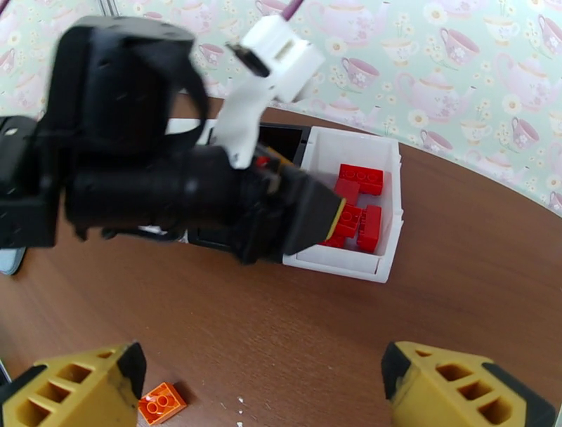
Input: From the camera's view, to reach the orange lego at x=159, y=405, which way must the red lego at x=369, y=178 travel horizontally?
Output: Left
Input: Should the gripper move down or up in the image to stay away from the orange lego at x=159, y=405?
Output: Up
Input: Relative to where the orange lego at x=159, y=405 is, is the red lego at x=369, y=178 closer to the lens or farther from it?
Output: Farther
